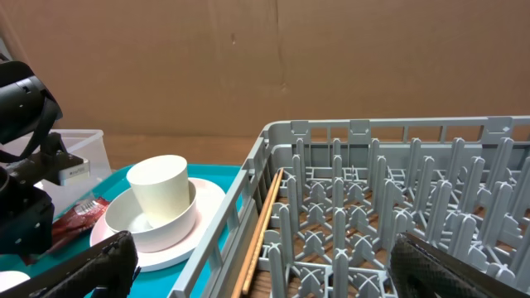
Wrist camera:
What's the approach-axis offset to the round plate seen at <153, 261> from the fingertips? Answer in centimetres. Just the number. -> 15.7
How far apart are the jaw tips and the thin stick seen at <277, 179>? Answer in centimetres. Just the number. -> 34.3
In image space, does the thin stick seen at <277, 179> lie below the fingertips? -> no
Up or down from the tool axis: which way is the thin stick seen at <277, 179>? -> down
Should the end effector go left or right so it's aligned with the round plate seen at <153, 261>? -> left
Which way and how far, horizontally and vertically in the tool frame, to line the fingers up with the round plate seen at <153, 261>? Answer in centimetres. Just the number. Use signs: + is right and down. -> (-12.9, 18.0)
